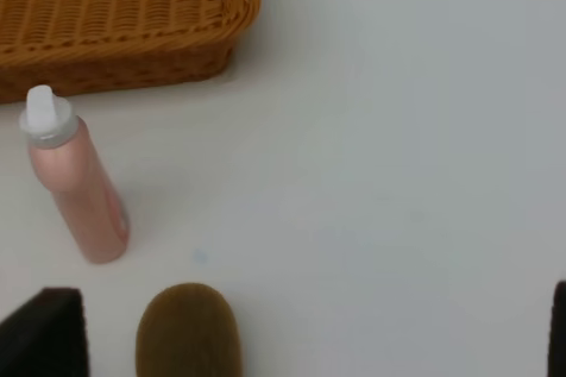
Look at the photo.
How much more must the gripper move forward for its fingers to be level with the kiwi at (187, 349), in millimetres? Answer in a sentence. Along the tool axis, the kiwi at (187, 349) sits beyond the tool tip by 198 mm.
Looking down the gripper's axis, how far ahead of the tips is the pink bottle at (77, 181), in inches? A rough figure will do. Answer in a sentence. The pink bottle at (77, 181) lies ahead of the gripper tips, along the gripper axis, by 10 in.
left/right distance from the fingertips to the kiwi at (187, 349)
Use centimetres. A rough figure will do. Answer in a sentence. The left/right displacement of the kiwi at (187, 349) relative to the tool tip is 6 cm to the left.
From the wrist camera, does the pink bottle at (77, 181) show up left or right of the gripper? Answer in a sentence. Aligning the TCP with the pink bottle at (77, 181) requires a shift to the left.
